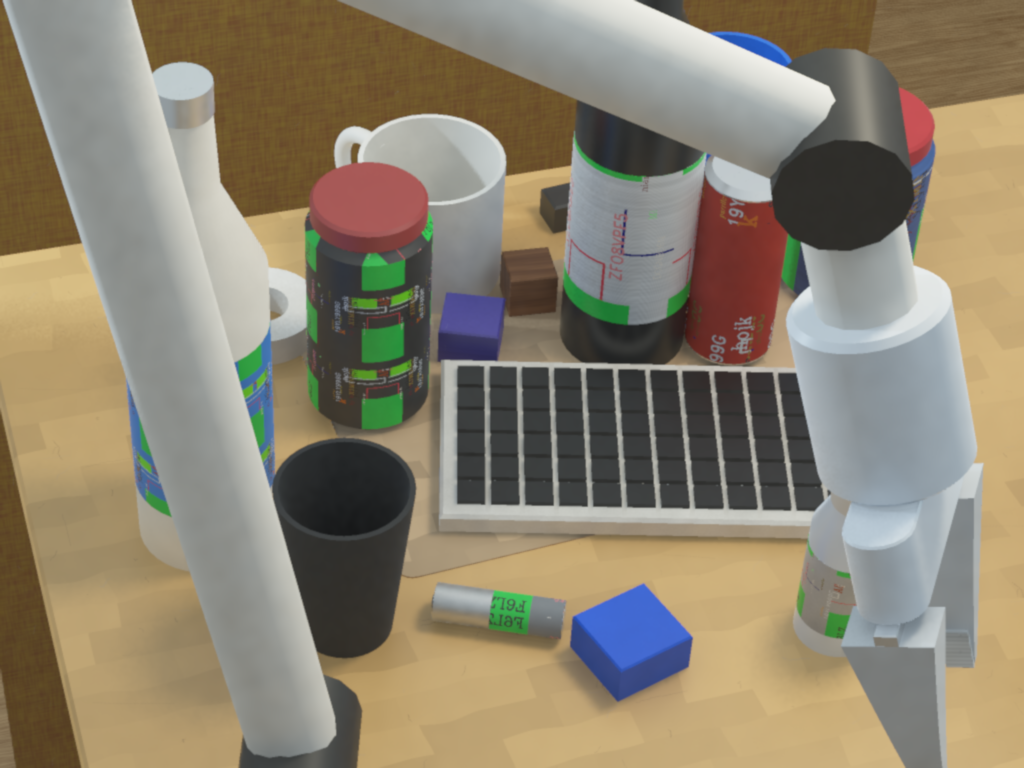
what depth is the block at (471, 328) at
Answer in a sentence. It's 1.43 m away.
Tell me the distance from the viewpoint to the can at (734, 267). Answer in a sentence. I'd estimate 1.40 m.
Checking: how far is the cup at (346, 567) from my camera right now? Answer in a sentence. It's about 1.21 m away.
Which has the larger distance to the camera, the spot at (704, 341) or the spot at (966, 520)? Tell me briefly. Probably the spot at (704, 341).
